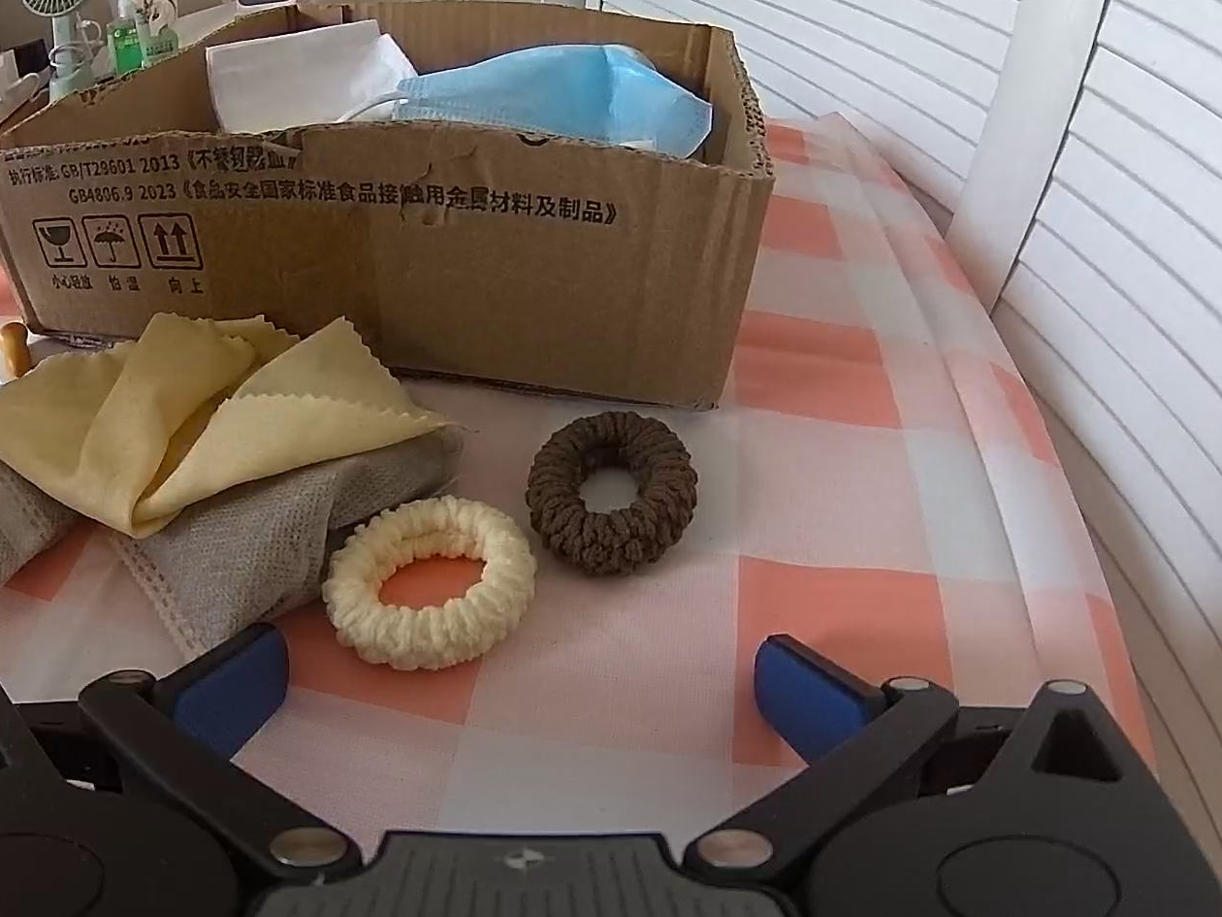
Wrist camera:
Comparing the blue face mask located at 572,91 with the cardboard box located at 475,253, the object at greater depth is the blue face mask.
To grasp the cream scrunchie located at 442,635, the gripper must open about 4.7 cm.
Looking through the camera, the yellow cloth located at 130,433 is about 15.7 cm away.
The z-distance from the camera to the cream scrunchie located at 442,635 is 14.6 cm.
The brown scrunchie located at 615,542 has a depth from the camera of 16.4 cm.
